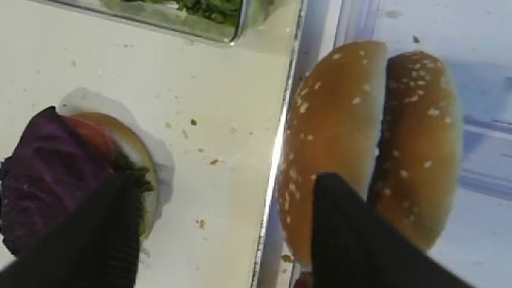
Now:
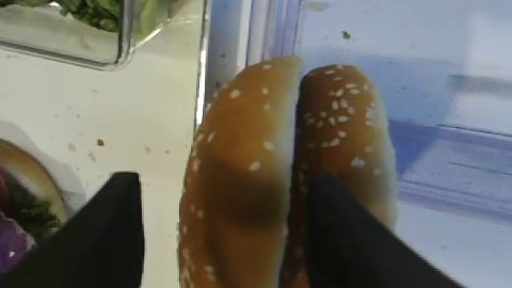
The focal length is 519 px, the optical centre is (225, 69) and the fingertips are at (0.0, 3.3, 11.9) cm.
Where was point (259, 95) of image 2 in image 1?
[358, 55]
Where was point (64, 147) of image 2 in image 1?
[161, 125]
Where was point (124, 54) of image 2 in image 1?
[238, 35]
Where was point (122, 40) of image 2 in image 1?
[239, 23]
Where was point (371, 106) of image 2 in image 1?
[444, 75]
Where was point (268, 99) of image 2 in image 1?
[365, 58]
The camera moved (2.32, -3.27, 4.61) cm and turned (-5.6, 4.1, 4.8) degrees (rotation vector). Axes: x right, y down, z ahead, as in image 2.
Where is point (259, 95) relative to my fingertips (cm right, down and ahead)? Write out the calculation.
Match in image 1: (358, 55)
Lens distortion: small
With the camera's turn undone = (358, 55) rotated by (5.6, -4.1, -4.8) degrees = (316, -5)
Shift in y = -5 - 95 = -100 px
Pixels from centre = -5 - 69 = -74 px
Depth = (focal length * move down - pixels from centre * move ahead) / shift = (519 * (-3.27) - (-74) * 4.61) / (-100) = (-1697.13 - (-341.14)) / (-100) = -1355.99 / (-100) = 13.6 cm
Right of the camera = (x - centre x) * depth / focal length = (259 - 225) * 13.6 / 519 = 0.9 cm
Down from the camera = (y - centre y) * depth / focal length = (95 - 69) * 13.6 / 519 = 0.7 cm
Offset = (right, down, depth) - fingertips = (0.9, 0.7, 13.6) - (0.0, 3.3, 11.9) = (0.9, -2.6, 1.7) cm
If I closed now, would that point be between the fingertips? no
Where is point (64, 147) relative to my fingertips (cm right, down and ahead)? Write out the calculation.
Match in image 1: (161, 125)
Lens distortion: small
With the camera's turn undone = (161, 125) rotated by (5.6, -4.1, -4.8) degrees = (126, 81)
Shift in y = 81 - 147 = -66 px
Pixels from centre = 81 - 69 = 12 px
Depth = (focal length * move down - pixels from centre * move ahead) / shift = (519 * (-3.27) - 12 * 4.61) / (-66) = (-1697.13 - 55.32) / (-66) = -1752.45 / (-66) = 26.6 cm
Right of the camera = (x - centre x) * depth / focal length = (64 - 225) * 26.6 / 519 = -8.3 cm
Down from the camera = (y - centre y) * depth / focal length = (147 - 69) * 26.6 / 519 = 4.0 cm
Offset = (right, down, depth) - fingertips = (-8.3, 4.0, 26.6) - (0.0, 3.3, 11.9) = (-8.3, 0.7, 14.7) cm
If I closed now, would that point be between the fingertips? no
